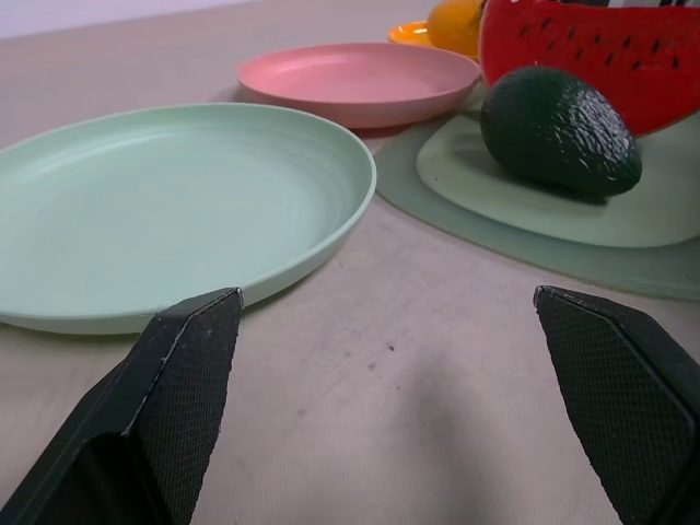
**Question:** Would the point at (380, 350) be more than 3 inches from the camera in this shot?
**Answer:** Yes.

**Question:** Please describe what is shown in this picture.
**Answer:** The picture shows two dark gripper fingers in front of a pale green plate, a pink plate, and an avocado-like object resting on green layered pieces beside a red watermelon-slice shape, with a yellow-orange fruit behind.

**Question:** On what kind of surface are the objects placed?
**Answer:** The objects are placed on a pale, slightly marked flat surface.

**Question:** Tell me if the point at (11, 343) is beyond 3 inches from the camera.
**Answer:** Yes.

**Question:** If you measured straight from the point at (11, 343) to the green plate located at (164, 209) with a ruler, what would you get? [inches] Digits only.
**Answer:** 3.5

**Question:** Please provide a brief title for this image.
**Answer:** Gripper facing plates and fruit

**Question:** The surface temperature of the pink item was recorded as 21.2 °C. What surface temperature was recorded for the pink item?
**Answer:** The recorded surface temperature of the pink item was 21.2 °C.

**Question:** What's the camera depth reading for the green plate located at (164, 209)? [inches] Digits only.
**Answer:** 8.5

